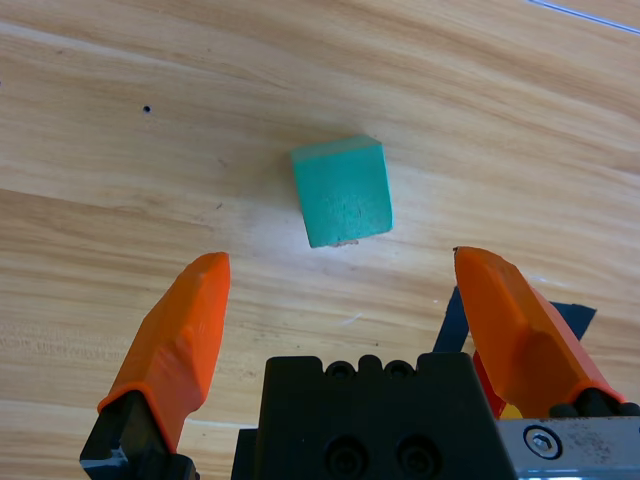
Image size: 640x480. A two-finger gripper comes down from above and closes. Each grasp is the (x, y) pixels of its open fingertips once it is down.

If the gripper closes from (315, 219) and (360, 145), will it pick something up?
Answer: No

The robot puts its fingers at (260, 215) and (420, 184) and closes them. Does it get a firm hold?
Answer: Yes

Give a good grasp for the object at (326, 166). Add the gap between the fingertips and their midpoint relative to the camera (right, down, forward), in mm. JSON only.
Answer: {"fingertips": [[277, 195], [396, 170]], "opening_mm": 63, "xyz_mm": [9, -31, 203]}

